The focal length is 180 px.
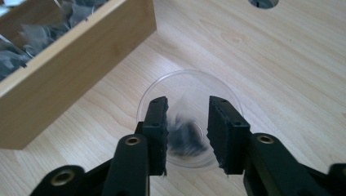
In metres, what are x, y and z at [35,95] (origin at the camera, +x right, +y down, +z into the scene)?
(-0.133, -0.003, 0.171)

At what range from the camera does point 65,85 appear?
19.2 centimetres

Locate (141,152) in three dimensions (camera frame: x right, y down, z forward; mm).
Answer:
(-11, 19, 62)

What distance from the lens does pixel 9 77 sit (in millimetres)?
151

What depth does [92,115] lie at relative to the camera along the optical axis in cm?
21.6

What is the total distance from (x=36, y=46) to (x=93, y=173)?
18.6cm

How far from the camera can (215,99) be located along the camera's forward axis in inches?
3.90

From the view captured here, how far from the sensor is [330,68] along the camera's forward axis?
0.765ft

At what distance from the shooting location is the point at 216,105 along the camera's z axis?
0.303 ft

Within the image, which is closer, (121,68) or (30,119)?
(30,119)

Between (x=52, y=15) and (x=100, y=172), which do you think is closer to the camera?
(x=100, y=172)

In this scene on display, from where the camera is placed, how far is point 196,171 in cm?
19.2

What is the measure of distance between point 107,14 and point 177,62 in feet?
0.335

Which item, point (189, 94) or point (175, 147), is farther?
point (189, 94)

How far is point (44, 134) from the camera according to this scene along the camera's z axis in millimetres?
208

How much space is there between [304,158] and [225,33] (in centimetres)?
18.5

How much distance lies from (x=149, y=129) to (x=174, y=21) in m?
0.231
